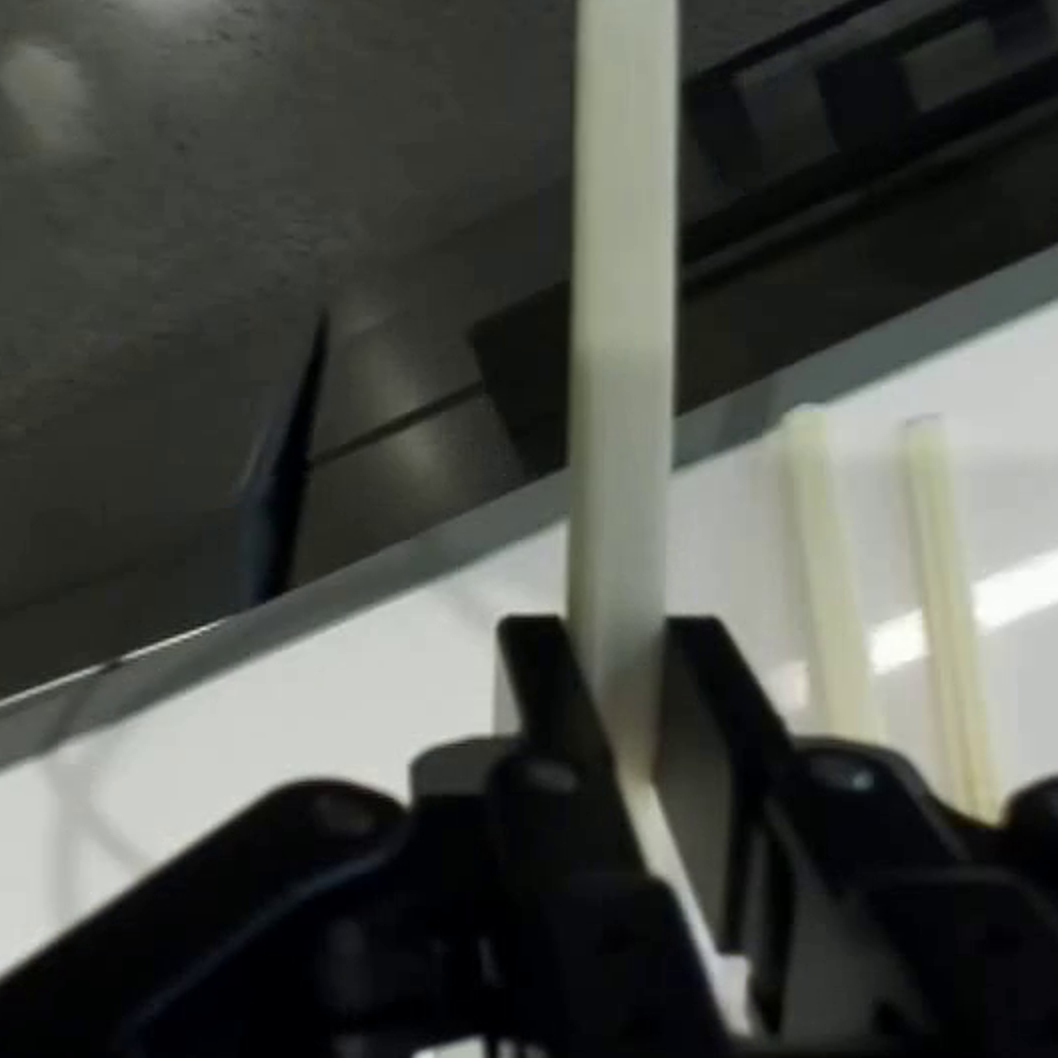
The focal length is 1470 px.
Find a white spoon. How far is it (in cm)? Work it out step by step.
Location: (623, 265)
Opposite edges: (568, 398), (674, 400)
Span in pixels = sqrt((674 - 568)^2 + (400 - 398)^2) = 106 px
True span: about 1.1 cm
Depth = focal length * true span / span in pixels = 1470 * 1.1 / 106 = 15.3 cm
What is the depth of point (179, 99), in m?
1.107
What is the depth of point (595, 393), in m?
0.155
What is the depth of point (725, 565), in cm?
31.6
